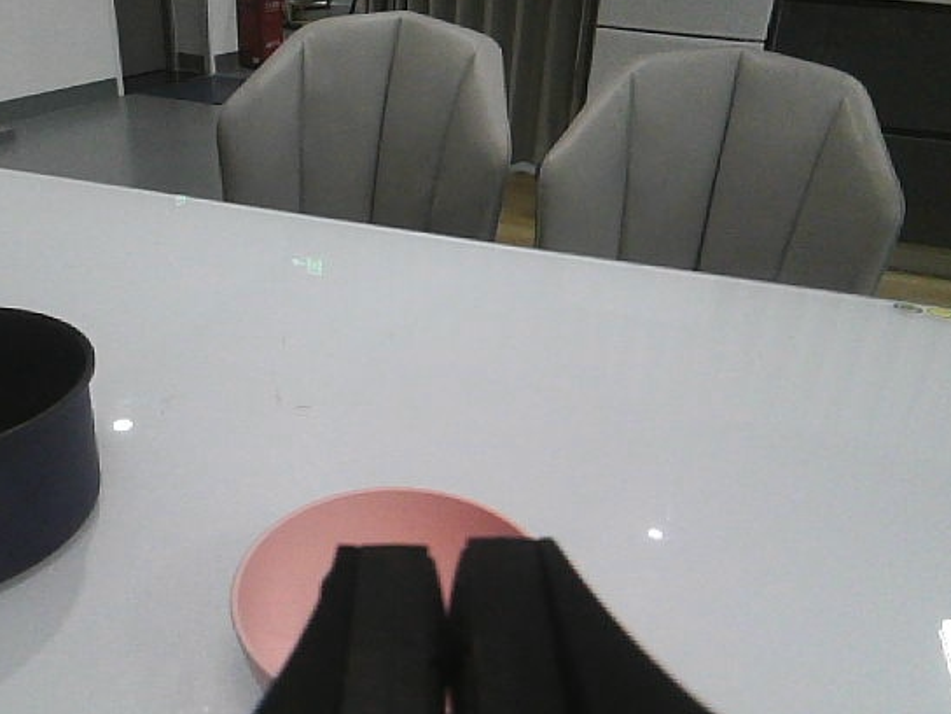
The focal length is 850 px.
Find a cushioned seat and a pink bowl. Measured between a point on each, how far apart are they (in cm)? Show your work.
Cushioned seat: at (371, 121), depth ≈ 132.5 cm
Pink bowl: at (278, 580), depth ≈ 38.8 cm
Difference in the image plane ≈ 48.3 cm
Depth difference = 132.5 - 38.8 = 93.7 cm
Straight-line distance = sqrt(difference in the image plane^2 + depth difference^2) = sqrt(48.3^2 + 93.7^2) = 105.4 cm
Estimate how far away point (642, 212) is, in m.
1.21
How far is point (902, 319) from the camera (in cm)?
77.5
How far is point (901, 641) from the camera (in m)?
0.42
